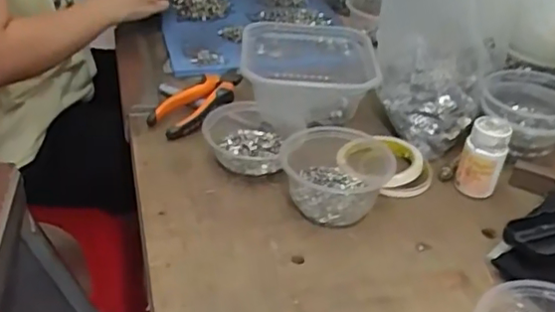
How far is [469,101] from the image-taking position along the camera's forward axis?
699 millimetres

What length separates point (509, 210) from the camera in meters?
0.641

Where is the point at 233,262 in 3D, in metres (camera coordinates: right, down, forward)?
(-0.041, 0.100, 0.548)

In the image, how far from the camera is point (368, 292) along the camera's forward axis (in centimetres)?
53.0

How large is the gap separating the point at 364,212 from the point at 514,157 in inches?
7.82

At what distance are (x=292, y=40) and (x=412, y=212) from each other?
1.081 ft

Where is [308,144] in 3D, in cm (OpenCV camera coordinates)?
(3.4, -1.2, 63.3)

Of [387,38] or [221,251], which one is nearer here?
[221,251]

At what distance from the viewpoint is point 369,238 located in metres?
0.583

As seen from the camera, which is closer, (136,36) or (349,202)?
(349,202)

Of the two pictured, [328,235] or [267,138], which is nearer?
[328,235]

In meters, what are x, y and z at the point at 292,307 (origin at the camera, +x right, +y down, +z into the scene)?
(0.013, 0.132, 0.508)

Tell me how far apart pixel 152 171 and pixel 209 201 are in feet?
0.311

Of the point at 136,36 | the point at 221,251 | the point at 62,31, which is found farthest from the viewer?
the point at 136,36

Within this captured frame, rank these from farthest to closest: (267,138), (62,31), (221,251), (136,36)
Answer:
(136,36) → (62,31) → (267,138) → (221,251)

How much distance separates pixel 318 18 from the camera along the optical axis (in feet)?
3.306

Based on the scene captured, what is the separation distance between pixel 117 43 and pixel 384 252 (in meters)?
0.553

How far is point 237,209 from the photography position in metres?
0.604

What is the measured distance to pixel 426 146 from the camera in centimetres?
70.4

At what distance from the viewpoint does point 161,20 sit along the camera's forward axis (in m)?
0.944

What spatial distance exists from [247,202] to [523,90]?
1.293 feet

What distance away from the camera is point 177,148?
2.265 feet

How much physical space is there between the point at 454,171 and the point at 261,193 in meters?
0.223
